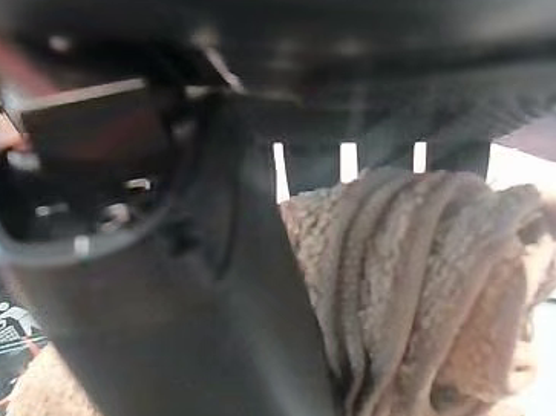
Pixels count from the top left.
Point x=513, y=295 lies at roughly 7.1 centimetres from the camera.
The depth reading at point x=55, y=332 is 6.3 centimetres.
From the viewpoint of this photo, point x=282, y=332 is 6.9 centimetres away.
